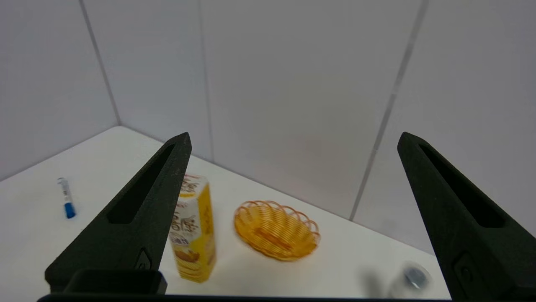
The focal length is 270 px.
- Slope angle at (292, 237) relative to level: 19 deg
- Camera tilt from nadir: 53 deg
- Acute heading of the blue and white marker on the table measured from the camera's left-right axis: 52 deg
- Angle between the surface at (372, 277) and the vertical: 90 deg
